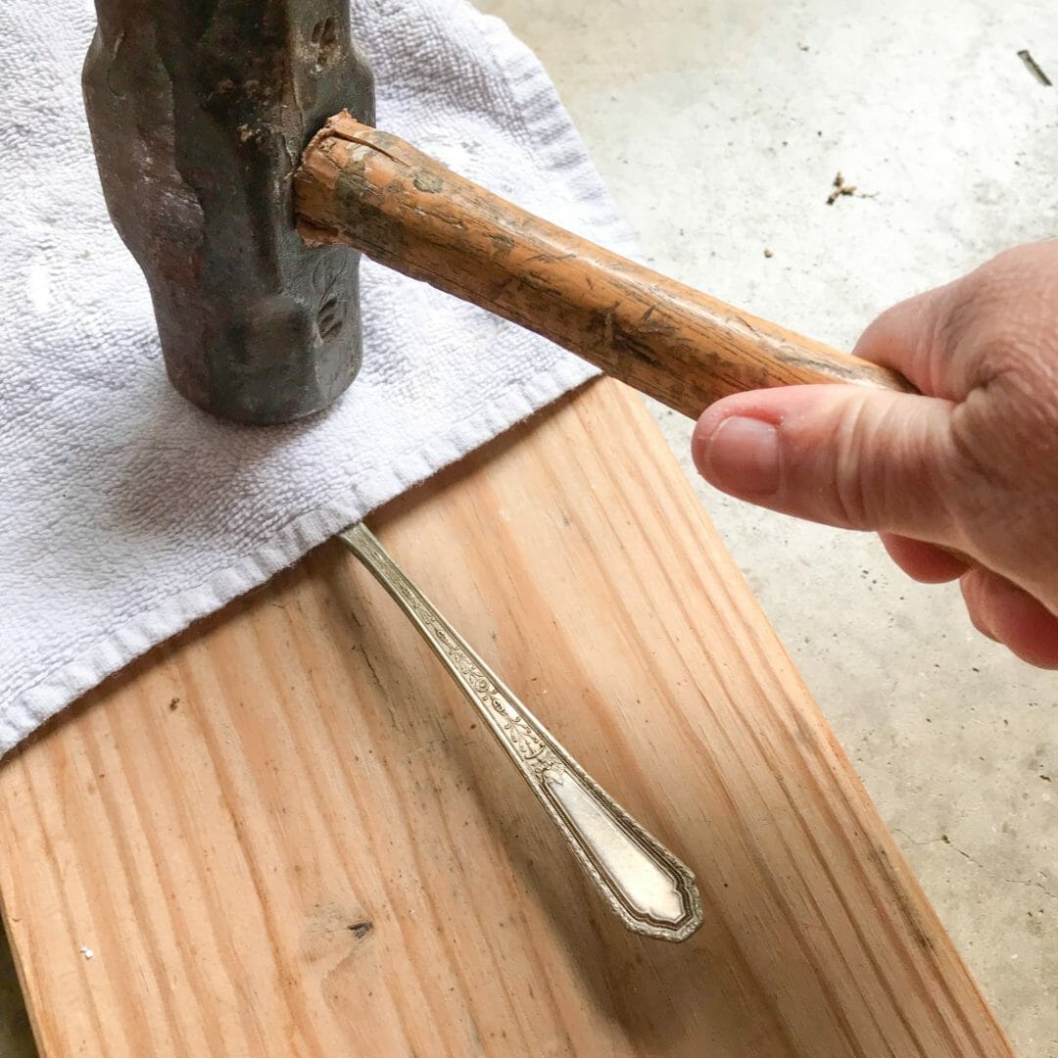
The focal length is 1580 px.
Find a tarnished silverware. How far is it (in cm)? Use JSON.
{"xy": [553, 776], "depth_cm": 35.7}
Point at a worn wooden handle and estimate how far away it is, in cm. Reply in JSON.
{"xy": [550, 274], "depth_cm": 32.4}
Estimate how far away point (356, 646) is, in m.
0.381
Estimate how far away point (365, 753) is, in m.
0.370
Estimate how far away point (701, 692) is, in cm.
38.2
